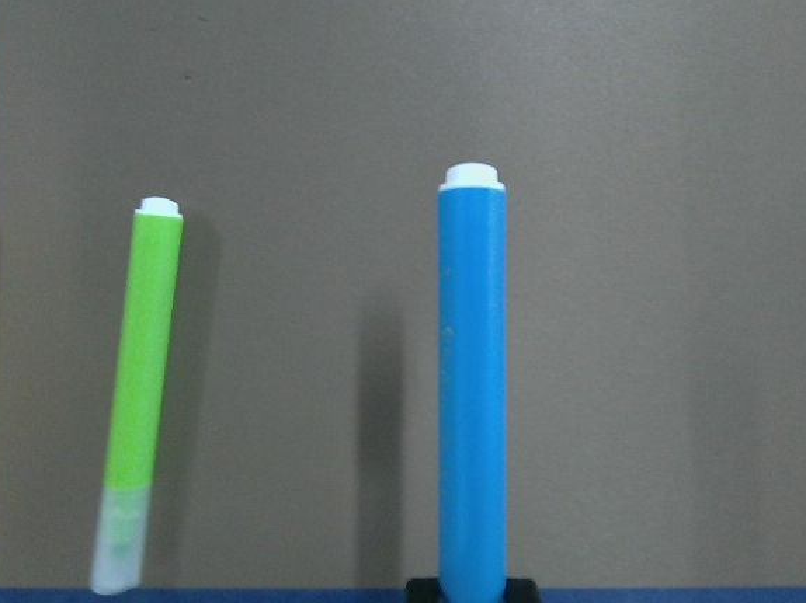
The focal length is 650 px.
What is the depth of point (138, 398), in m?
0.205
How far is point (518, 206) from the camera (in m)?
0.224
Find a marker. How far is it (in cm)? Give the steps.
Location: (472, 192)
Endpoints: (440, 382), (504, 382)
Size in the image = 504 − 440 = 64 px
Actual size ≈ 1.4 cm
Distance from the camera = focal length × actual size ÷ size in the image = 650 × 1.4 ÷ 64 = 14.2 cm
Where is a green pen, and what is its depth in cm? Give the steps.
Location: (156, 220)
Endpoints: (114, 393), (160, 399)
Size in the image = √((160 − 114)² + (399 − 393)²) = 46 px
Actual size ≈ 1.4 cm
Distance from the camera = focal length × actual size ÷ size in the image = 650 × 1.4 ÷ 46 = 19.8 cm
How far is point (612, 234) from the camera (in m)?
0.225
